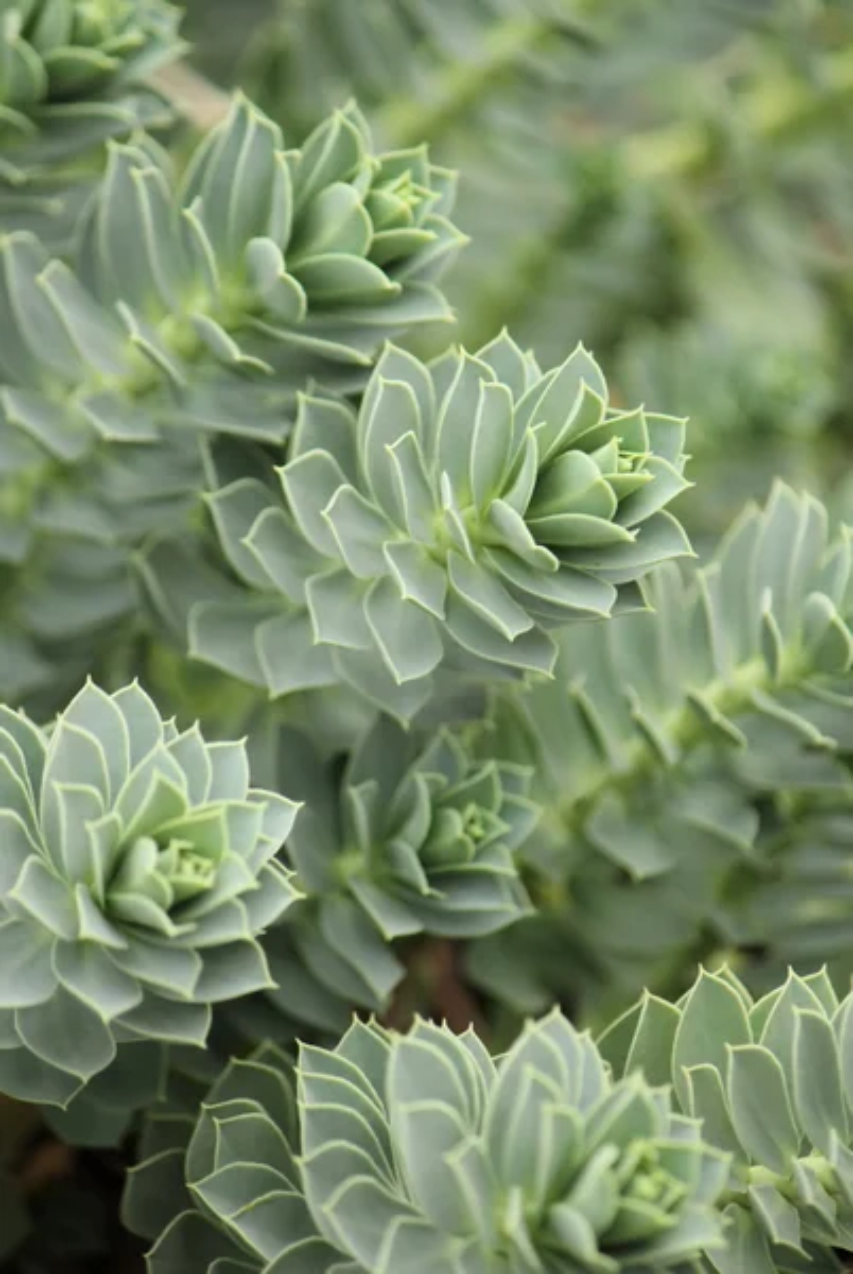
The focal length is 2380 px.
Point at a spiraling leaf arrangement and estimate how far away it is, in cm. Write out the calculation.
Location: (438, 527)
Endpoints: (192, 625), (680, 434)
Apparent span = √((680 - 192)² + (625 - 434)²) = 524 px
True span ≈ 8.9 cm
Distance from the camera = focal length · true span / apparent span = 2380 · 8.9 / 524 = 40.4 cm
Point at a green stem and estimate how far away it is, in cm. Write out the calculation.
Location: (680, 733)
Endpoints: (559, 818), (796, 655)
Apparent span = √((796 - 559)² + (818 - 655)²) = 288 px
True span ≈ 5.5 cm
Distance from the camera = focal length · true span / apparent span = 2380 · 5.5 / 288 = 45.5 cm
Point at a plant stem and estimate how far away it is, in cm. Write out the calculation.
Location: (472, 79)
Endpoints: (389, 136), (580, 26)
Apparent span = √((580 - 389)² + (136 - 26)²) = 220 px
True span ≈ 5.6 cm
Distance from the camera = focal length · true span / apparent span = 2380 · 5.6 / 220 = 60.6 cm
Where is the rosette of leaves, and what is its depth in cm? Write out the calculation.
Location: (446, 1162)
Endpoints: (132, 1188), (726, 1158)
Apparent span = √((726 - 132)² + (1188 - 1158)²) = 595 px
True span ≈ 9.0 cm
Distance from the camera = focal length · true span / apparent span = 2380 · 9.0 / 595 = 36.0 cm
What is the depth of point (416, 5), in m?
0.55
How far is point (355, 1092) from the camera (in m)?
0.38
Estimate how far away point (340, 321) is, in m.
0.42
